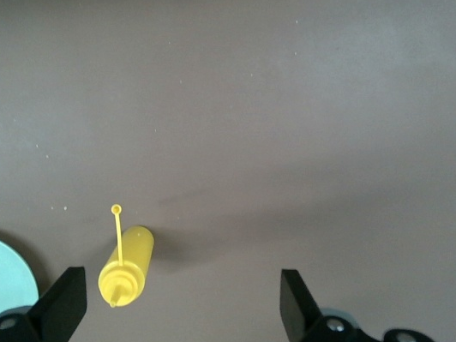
Which way is the yellow squeeze bottle near [122, 279] from the gripper, left or right? Answer: left
How deep is the yellow squeeze bottle near [122, 279] relative to the fingertips, in the gripper's pointing direction? (in centimeters) A rough figure will do. Just the number. Answer: 16
In the wrist camera, up or down from the end effector centerline, how far is the yellow squeeze bottle near [122, 279]? (in centimeters) A rough figure will do. Just the number. Use signs: + is up. Answer: -8
